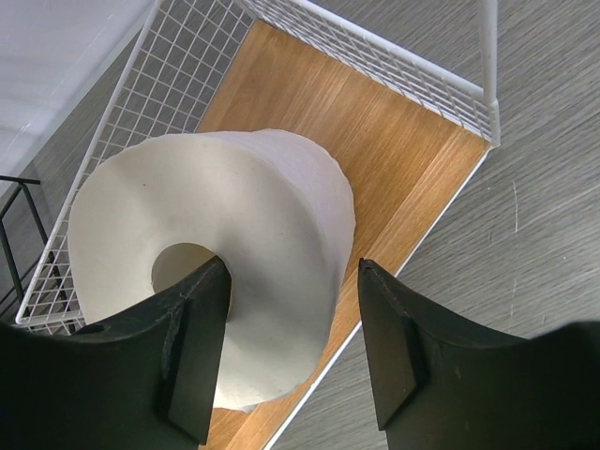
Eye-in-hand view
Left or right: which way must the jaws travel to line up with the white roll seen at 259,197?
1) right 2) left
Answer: 2) left
